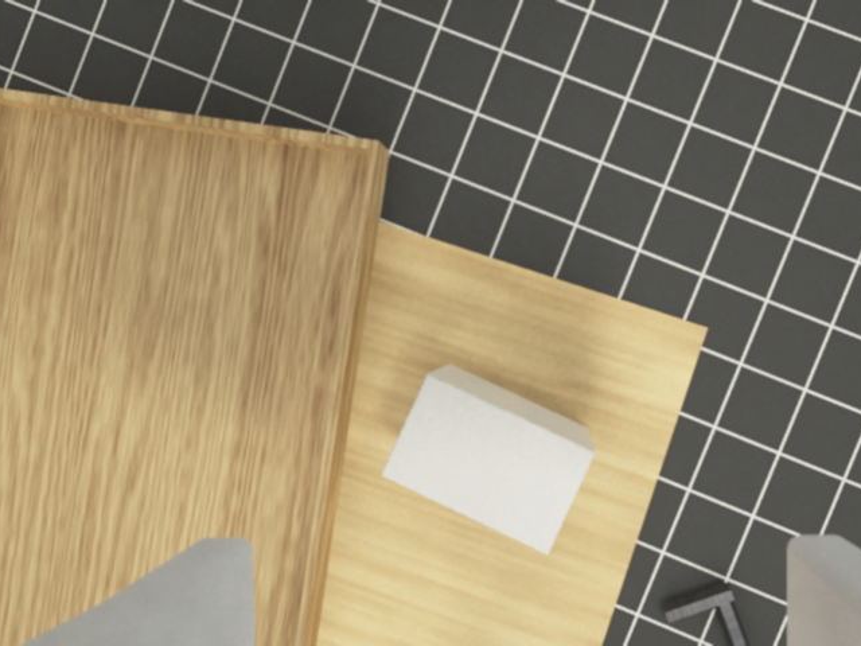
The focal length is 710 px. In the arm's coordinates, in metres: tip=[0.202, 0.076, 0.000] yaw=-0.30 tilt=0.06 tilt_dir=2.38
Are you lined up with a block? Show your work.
Block: pixel (491, 456)
Going straight down, the gripper lands at: (533, 491)
Offset right in the image ≈ -0.012 m
Offset up in the image ≈ 0.009 m
Image right, in the arm's axes = (cos(yaw), sin(yaw)) = (cos(-0.30), sin(-0.30)) = (0.955, -0.296)
Image up, in the arm's axes = (-sin(yaw), cos(yaw)) = (0.296, 0.955)
Move = offset right × image right + offset up × image up = -0.012 × (0.955, -0.296) + 0.009 × (0.296, 0.955) = (-0.009, 0.012) m
Goal = tip + move = (0.202, 0.076) + (-0.009, 0.012) = (0.193, 0.088) m
Distance to move = √((-0.009)² + 0.012²) = 0.015 m
Lined up (within 0.02 m)? 0.015 < 0.02, so yes
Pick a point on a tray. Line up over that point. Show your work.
Tray: pixel (143, 353)
Going straight down, the gripper lands at: (533, 491)
Offset right in the image ≈ -0.135 m
Offset up in the image ≈ 0.037 m
Image right, in the arm's axes = (cos(yaw), sin(yaw)) = (cos(-0.30), sin(-0.30)) = (0.955, -0.296)
Image up, in the arm's axes = (-sin(yaw), cos(yaw)) = (0.296, 0.955)
Move = offset right × image right + offset up × image up = -0.135 × (0.955, -0.296) + 0.037 × (0.296, 0.955) = (-0.118, 0.075) m
Goal = tip + move = (0.202, 0.076) + (-0.118, 0.075) = (0.084, 0.151) m
Distance to move = √((-0.118)² + 0.075²) = 0.140 m
Lined up to begin with (within 0.02 m)? 0.140 ≥ 0.02, so no
